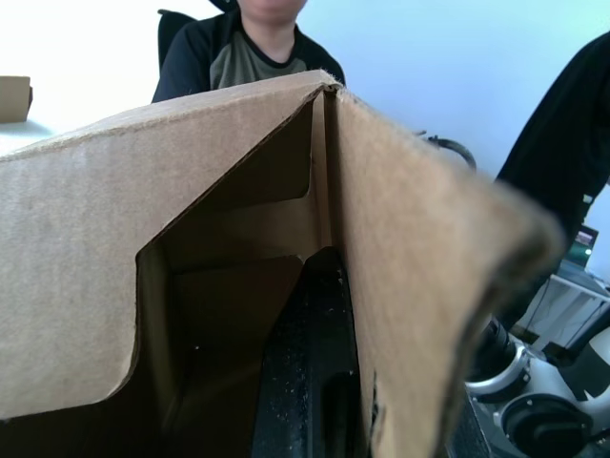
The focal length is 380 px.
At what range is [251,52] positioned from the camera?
865mm

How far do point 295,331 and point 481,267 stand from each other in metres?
0.04

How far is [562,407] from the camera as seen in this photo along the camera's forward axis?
30.7 centimetres

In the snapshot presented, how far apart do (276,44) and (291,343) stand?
915 mm

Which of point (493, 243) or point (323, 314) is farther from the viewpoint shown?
point (323, 314)

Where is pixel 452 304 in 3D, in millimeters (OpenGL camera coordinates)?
(16, -9, -41)

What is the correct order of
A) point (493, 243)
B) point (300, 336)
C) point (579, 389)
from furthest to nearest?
point (579, 389) → point (300, 336) → point (493, 243)

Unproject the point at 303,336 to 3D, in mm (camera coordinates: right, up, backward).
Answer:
(0, -18, -61)

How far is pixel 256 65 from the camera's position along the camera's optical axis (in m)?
0.87

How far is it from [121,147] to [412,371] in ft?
0.17

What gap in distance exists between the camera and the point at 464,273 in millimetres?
39

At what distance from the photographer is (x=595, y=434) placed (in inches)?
12.05

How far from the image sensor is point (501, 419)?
12.66 inches

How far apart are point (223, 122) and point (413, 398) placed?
4.6cm

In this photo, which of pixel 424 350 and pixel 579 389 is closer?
pixel 424 350

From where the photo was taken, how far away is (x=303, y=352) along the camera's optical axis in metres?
0.06

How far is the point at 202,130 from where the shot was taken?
0.05 metres

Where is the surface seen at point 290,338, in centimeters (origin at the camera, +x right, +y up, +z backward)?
(-0.2, -1.8, -6.1)

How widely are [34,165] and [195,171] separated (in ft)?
0.08

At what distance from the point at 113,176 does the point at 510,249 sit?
51 millimetres

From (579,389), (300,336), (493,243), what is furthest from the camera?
(579,389)

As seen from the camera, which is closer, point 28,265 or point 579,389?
point 28,265

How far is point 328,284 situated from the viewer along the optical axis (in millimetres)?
71
